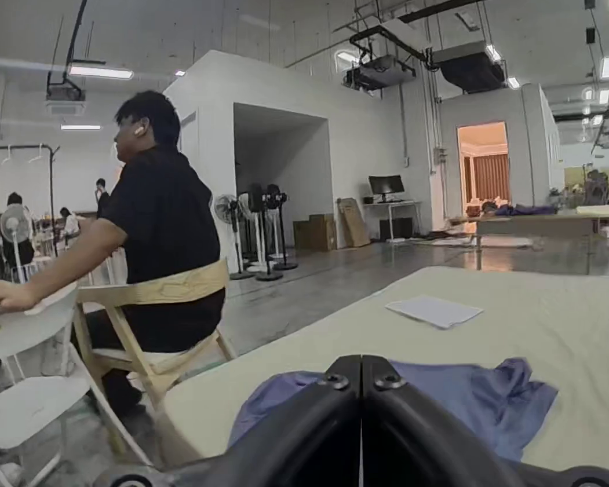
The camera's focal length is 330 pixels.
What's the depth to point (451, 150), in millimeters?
6578 millimeters
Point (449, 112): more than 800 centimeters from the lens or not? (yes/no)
No
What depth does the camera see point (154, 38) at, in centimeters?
684.8 centimeters
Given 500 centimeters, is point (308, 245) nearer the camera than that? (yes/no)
No
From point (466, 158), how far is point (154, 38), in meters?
8.315 meters
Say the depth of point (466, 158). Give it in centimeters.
661.0 centimeters
